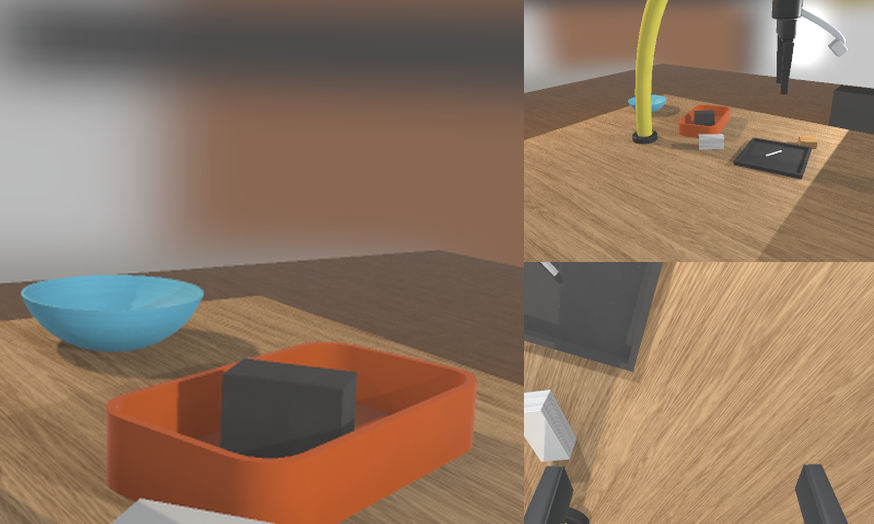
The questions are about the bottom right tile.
How far are the pincers' tips from the block at (543,425)? Use a full sentence.
Answer: The gap between the jaw tips and the block at (543,425) is about 32 centimetres.
How far are the pincers' tips from the tray at (541,303)? Use a full sentence.
Answer: The gap between the jaw tips and the tray at (541,303) is about 29 centimetres.
